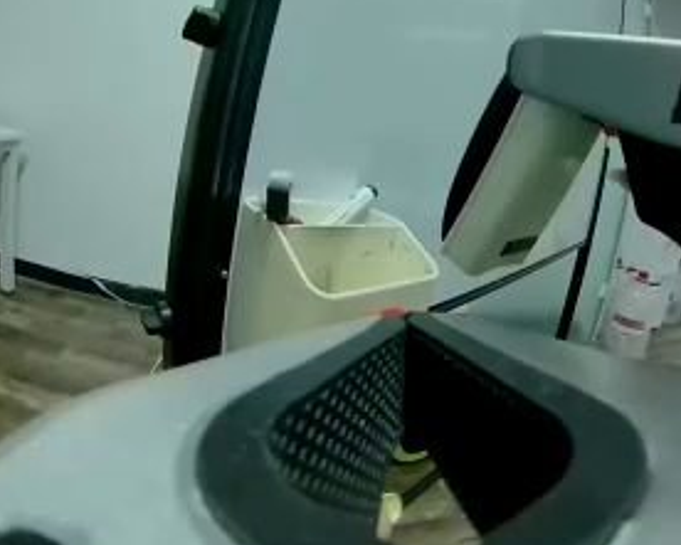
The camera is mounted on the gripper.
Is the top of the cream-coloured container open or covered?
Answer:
Open
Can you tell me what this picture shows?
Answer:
A close-up view over a grey gripper with dark pads, looking toward a cream-coloured holder with pens or markers in it, in front of a pale wall or board in a room with a wood-look floor.
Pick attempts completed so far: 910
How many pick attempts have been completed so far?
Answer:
So far, 910 pick attempts have been completed.
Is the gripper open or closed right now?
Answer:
Partly open, with its tips together
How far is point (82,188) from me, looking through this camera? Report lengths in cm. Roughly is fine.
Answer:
162 cm
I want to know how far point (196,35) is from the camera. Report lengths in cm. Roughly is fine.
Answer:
19 cm
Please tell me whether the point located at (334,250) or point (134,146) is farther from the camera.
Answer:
point (134,146)
